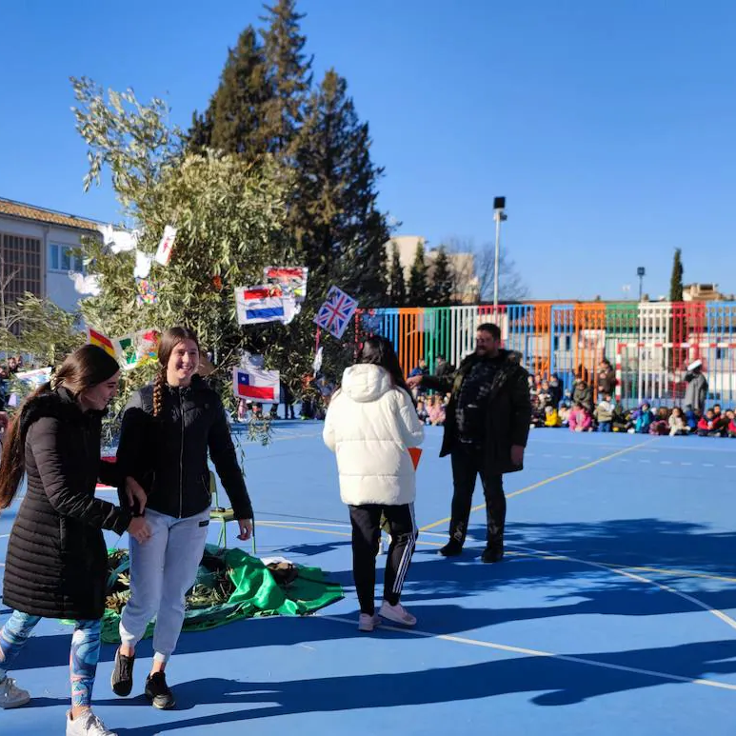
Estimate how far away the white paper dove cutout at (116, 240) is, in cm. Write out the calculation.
Opposite edges: (98, 229), (137, 243)
Real size ~ 29.0 cm
Size in pixels = sqrt((137 - 98)**2 + (243 - 229)**2) = 41 px
Focal length ~ 900 px
Depth = focal length * real size / size in pixels = 900 * 29.0 / 41 = 636.6 cm
